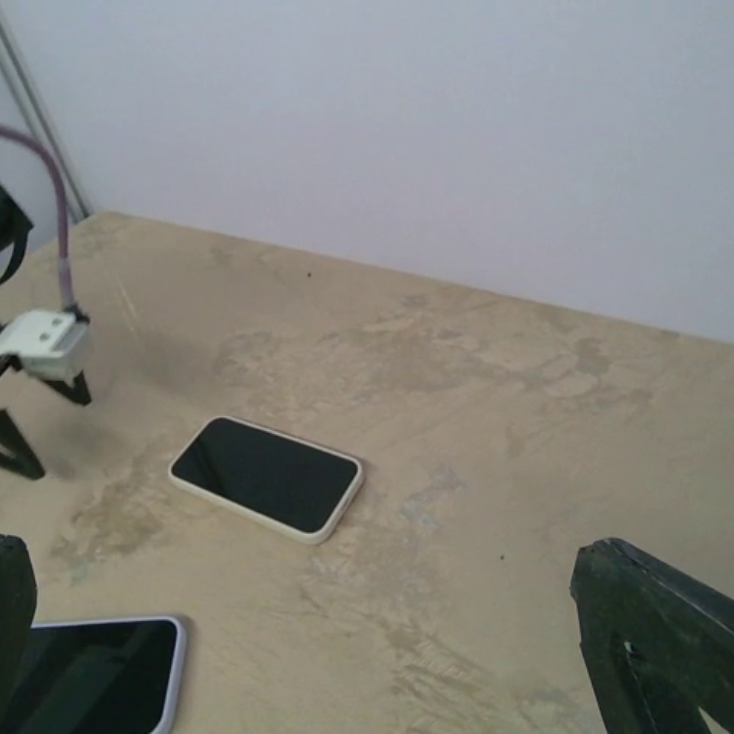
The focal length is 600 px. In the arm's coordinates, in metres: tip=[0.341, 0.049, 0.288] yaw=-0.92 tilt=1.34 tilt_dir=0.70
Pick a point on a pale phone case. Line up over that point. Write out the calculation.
Pale phone case: pixel (314, 539)
Spot straight below the gripper: below the picture
Offset right in the picture ≈ -0.044 m
Offset up in the picture ≈ 0.193 m
Picture right, in the arm's axes = (cos(yaw), sin(yaw)) = (cos(-0.92), sin(-0.92)) = (0.606, -0.796)
Picture up, in the arm's axes = (-sin(yaw), cos(yaw)) = (0.796, 0.606)
Move = offset right × picture right + offset up × picture up = -0.044 × (0.606, -0.796) + 0.193 × (0.796, 0.606) = (0.127, 0.152) m
New position = tip + move = (0.341, 0.049) + (0.127, 0.152) = (0.468, 0.201) m
Length of the move = √(0.127² + 0.152²) = 0.198 m
Lined up before the move (within 0.02 m)? 0.198 ≥ 0.02, so no
